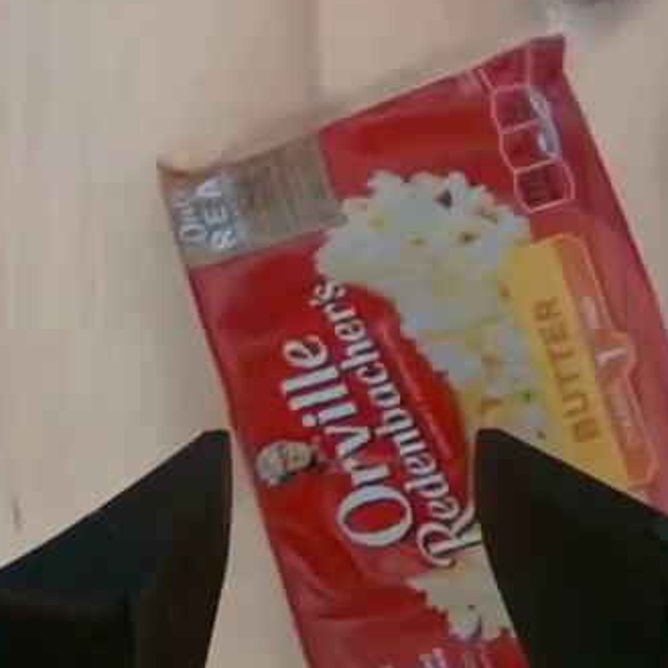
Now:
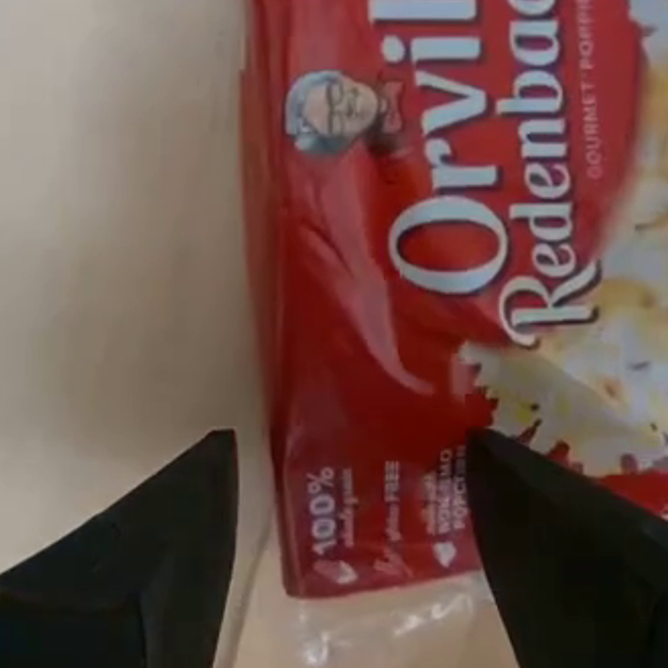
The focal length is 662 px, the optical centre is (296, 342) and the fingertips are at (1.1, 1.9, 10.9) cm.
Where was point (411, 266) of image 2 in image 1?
[356, 533]
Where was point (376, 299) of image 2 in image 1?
[343, 561]
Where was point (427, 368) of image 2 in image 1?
[390, 599]
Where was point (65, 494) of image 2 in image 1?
out of view
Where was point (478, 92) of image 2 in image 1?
[363, 428]
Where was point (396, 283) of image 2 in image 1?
[351, 545]
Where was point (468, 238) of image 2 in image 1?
[385, 509]
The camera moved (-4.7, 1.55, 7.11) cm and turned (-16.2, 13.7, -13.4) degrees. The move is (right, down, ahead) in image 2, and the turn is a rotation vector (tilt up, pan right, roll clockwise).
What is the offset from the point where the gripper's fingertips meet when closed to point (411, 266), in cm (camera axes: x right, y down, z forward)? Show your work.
Match in image 1: (356, 533)
Lens distortion: small
Corrected for the turn = (356, 533) rotated by (16.2, -13.7, 13.4) degrees = (175, 333)
Shift in x = 175 - 411 = -236 px
Pixels from centre = 175 - 296 = -121 px
Depth = (focal length * move right - pixels from centre * move ahead) / shift = (662 * (-4.7) - (-121) * 7.11) / (-236) = (-3111.4 - (-860.31)) / (-236) = -2251.09 / (-236) = 9.5 cm
Right of the camera = (x - centre x) * depth / focal length = (411 - 296) * 9.5 / 662 = 1.7 cm
Down from the camera = (y - centre y) * depth / focal length = (266 - 342) * 9.5 / 662 = -1.1 cm
Offset = (right, down, depth) - fingertips = (1.7, -1.1, 9.5) - (1.1, 1.9, 10.9) = (0.6, -3.0, -1.4) cm
If I closed now, would that point be between the fingertips? no
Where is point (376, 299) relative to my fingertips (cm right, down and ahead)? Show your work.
Match in image 1: (343, 561)
Lens distortion: small
Corrected for the turn = (343, 561) rotated by (16.2, -13.7, 13.4) degrees = (156, 356)
Shift in x = 156 - 376 = -220 px
Pixels from centre = 156 - 296 = -140 px
Depth = (focal length * move right - pixels from centre * move ahead) / shift = (662 * (-4.7) - (-140) * 7.11) / (-220) = (-3111.4 - (-995.4)) / (-220) = -2116 / (-220) = 9.6 cm
Right of the camera = (x - centre x) * depth / focal length = (376 - 296) * 9.6 / 662 = 1.2 cm
Down from the camera = (y - centre y) * depth / focal length = (299 - 342) * 9.6 / 662 = -0.6 cm
Offset = (right, down, depth) - fingertips = (1.2, -0.6, 9.6) - (1.1, 1.9, 10.9) = (0.1, -2.5, -1.3) cm
If I closed now, would that point be between the fingertips? no
